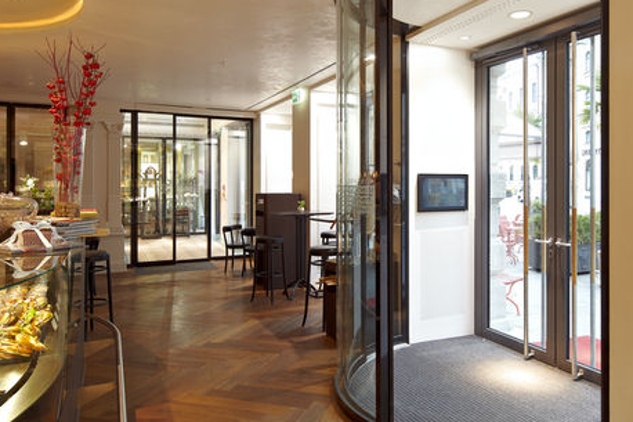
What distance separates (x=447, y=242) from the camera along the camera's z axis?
4943 millimetres

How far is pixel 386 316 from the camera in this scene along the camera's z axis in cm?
321

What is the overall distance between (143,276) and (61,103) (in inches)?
236

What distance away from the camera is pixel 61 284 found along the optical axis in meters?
2.76

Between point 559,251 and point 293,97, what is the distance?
536cm

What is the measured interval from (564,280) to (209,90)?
6468 mm

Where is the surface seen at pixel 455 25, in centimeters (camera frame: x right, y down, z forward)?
(122, -162, 419)

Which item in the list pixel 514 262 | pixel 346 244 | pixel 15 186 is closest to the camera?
pixel 346 244

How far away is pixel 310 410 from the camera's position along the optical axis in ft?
11.7

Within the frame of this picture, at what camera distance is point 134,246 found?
10.4m

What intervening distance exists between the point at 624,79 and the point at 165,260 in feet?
31.3

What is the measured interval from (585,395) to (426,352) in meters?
1.47

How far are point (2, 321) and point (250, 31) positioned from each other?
3779 millimetres

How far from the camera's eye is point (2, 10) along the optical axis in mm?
5200

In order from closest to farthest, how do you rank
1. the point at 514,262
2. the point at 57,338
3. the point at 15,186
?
the point at 57,338, the point at 514,262, the point at 15,186

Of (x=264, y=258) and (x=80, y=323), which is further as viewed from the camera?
(x=264, y=258)

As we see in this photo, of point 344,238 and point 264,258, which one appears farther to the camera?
point 264,258

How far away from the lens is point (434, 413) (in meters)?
3.45

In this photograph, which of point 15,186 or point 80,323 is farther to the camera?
point 15,186

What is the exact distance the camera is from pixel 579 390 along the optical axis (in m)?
3.67

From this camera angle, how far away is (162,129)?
34.7ft

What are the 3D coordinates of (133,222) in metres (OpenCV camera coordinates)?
(-3.49, 0.19, 10.36)

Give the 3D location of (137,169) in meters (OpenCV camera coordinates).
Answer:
(-3.45, -0.84, 10.40)
